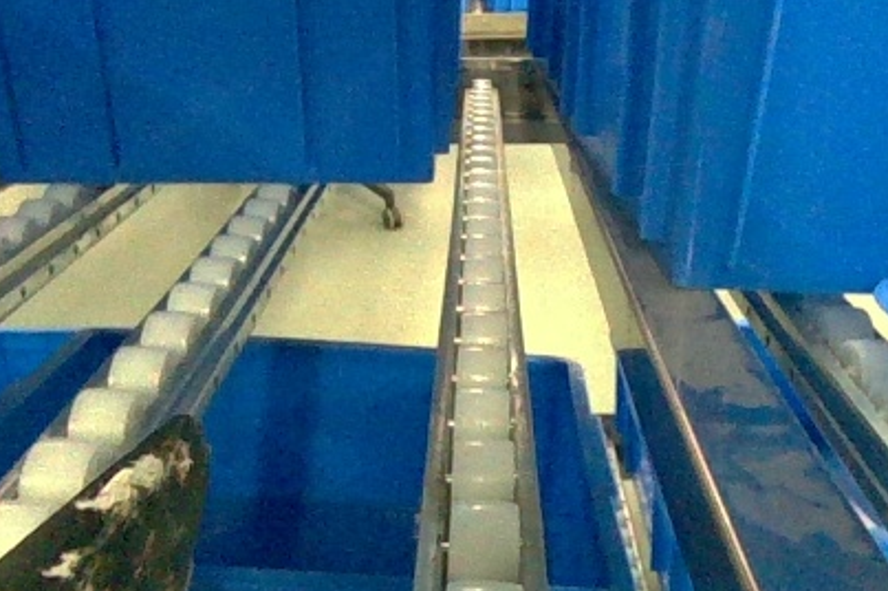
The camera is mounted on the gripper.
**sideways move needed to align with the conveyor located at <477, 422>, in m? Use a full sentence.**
Lining my fingers up with the conveyor located at <477, 422> takes a sideways move of 0.019 m to the left.

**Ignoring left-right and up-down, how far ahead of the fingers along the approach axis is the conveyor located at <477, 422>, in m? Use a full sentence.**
The along-axis distance from the fingertips to the conveyor located at <477, 422> works out to 0.183 m.

